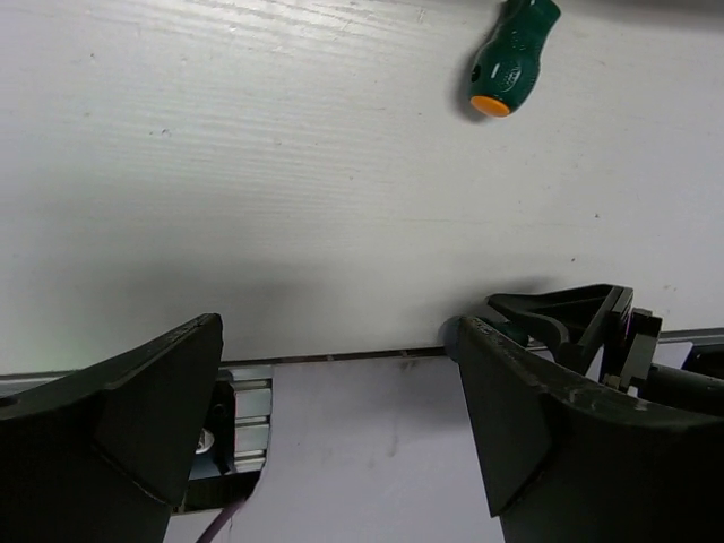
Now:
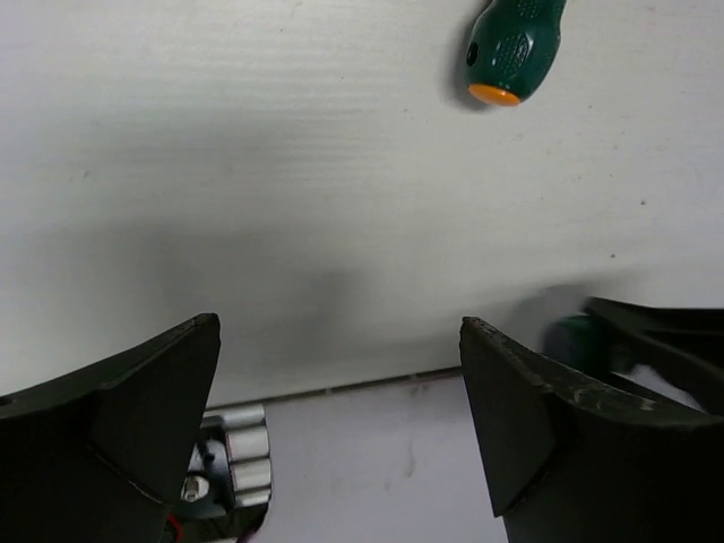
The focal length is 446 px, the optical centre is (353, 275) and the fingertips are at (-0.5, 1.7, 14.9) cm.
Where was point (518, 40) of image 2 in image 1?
[510, 64]
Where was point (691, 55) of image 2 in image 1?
[631, 102]
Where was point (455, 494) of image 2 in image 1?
[431, 481]
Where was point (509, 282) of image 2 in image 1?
[487, 275]
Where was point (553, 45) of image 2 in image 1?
[535, 72]
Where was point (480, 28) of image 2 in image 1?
[482, 56]
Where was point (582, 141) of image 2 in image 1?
[551, 157]
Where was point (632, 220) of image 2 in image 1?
[589, 229]
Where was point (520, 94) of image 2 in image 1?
[510, 105]
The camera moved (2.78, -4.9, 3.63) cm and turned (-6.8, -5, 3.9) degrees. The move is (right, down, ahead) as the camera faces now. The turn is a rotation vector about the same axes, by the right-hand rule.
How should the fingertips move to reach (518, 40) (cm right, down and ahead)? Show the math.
Match in image 1: (510, 64)
Lens distortion: small
Corrected for the turn = (510, 64) rotated by (6.8, 5, -3.9) degrees = (550, -27)
Shift in y = -27 - 40 = -67 px
Pixels from centre = -27 - 275 = -302 px
Depth = (focal length * move down - pixels from centre * move ahead) / shift = (446 * (-4.9) - (-302) * 3.63) / (-67) = (-2185.4 - (-1096.26)) / (-67) = -1089.14 / (-67) = 16.3 cm
Right of the camera = (x - centre x) * depth / focal length = (518 - 353) * 16.3 / 446 = 6.0 cm
Down from the camera = (y - centre y) * depth / focal length = (40 - 275) * 16.3 / 446 = -8.6 cm
Offset = (right, down, depth) - fingertips = (6.0, -8.6, 16.3) - (-0.5, 1.7, 14.9) = (6.5, -10.3, 1.4) cm
Between the fingers? no
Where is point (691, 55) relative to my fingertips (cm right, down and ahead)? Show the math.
Match in image 1: (631, 102)
Lens distortion: small
Corrected for the turn = (631, 102) rotated by (6.8, 5, -3.9) degrees = (692, 2)
Shift in y = 2 - 55 = -53 px
Pixels from centre = 2 - 275 = -273 px
Depth = (focal length * move down - pixels from centre * move ahead) / shift = (446 * (-4.9) - (-273) * 3.63) / (-53) = (-2185.4 - (-990.99)) / (-53) = -1194.41 / (-53) = 22.5 cm
Right of the camera ≈ 17.3 cm
Down from the camera ≈ -11.2 cm
Offset = (right, down, depth) - fingertips = (17.3, -11.2, 22.5) - (-0.5, 1.7, 14.9) = (17.8, -12.9, 7.6) cm
Between the fingers? no
